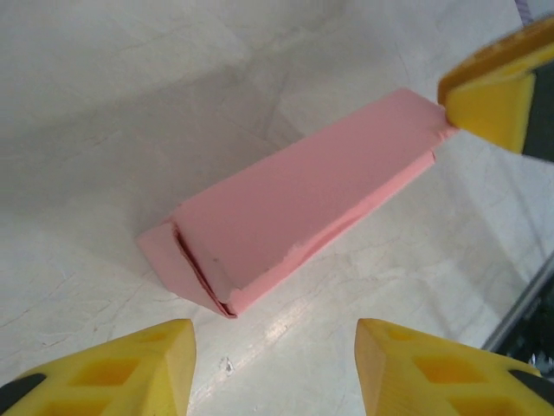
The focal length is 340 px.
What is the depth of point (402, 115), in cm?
17.3
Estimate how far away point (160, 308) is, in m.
0.211
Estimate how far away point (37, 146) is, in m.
0.189
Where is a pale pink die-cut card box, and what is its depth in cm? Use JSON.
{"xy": [235, 238], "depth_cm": 12.4}
